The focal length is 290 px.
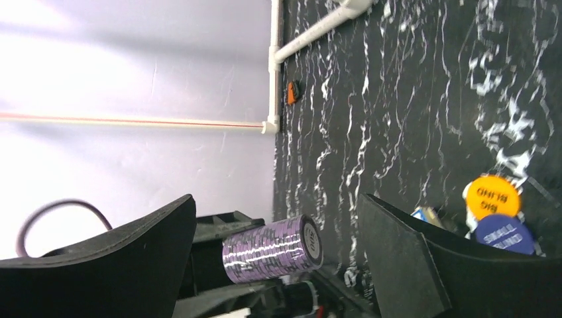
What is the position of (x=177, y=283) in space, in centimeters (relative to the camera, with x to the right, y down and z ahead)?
(-4.4, 5.1, 12.1)

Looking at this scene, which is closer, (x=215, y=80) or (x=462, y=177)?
(x=462, y=177)

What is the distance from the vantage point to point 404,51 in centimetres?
38.8

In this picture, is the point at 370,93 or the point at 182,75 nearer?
the point at 370,93

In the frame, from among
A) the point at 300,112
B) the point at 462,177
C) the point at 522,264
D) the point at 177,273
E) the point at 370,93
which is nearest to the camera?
the point at 522,264

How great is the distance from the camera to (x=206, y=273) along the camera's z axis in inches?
10.58

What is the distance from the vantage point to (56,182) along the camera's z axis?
2.167 ft

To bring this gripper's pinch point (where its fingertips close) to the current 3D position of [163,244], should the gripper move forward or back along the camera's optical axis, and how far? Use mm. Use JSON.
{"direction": "back", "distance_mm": 43}

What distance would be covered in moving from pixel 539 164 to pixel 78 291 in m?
0.330

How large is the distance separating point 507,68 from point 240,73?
64.0cm

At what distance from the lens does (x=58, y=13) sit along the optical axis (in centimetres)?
62.6

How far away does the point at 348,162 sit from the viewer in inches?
19.89

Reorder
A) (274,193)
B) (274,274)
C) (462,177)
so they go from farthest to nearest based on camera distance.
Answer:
(274,193) > (462,177) > (274,274)

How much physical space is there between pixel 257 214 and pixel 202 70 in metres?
0.431

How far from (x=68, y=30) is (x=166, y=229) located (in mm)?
754

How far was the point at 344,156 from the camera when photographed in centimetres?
51.6

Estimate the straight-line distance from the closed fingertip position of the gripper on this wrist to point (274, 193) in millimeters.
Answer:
685

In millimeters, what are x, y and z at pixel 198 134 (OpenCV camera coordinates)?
(-222, -73, 770)

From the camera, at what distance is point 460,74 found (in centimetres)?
31.5

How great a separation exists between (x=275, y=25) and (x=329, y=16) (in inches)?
11.34

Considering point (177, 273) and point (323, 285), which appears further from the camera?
point (323, 285)

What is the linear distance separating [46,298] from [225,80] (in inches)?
30.65

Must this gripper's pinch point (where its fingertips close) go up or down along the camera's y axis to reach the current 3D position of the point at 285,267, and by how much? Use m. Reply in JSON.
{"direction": "down", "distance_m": 0.056}

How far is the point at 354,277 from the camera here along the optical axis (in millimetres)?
488

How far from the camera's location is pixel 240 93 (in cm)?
80.3

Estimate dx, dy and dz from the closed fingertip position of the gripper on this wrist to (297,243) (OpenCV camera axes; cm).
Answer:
(1.8, 3.7, 4.4)

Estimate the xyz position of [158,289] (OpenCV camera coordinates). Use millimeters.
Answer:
(-44, 46, 102)
